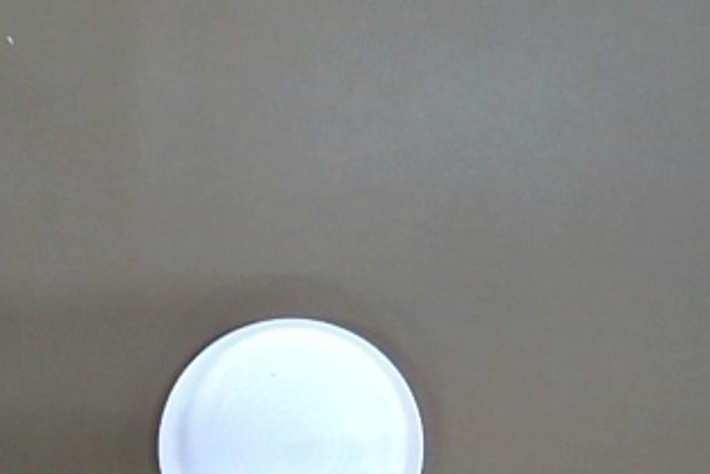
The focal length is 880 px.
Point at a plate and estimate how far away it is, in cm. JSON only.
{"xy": [292, 445], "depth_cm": 62.9}
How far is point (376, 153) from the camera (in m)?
0.60
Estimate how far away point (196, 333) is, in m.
0.62
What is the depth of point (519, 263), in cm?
61.7
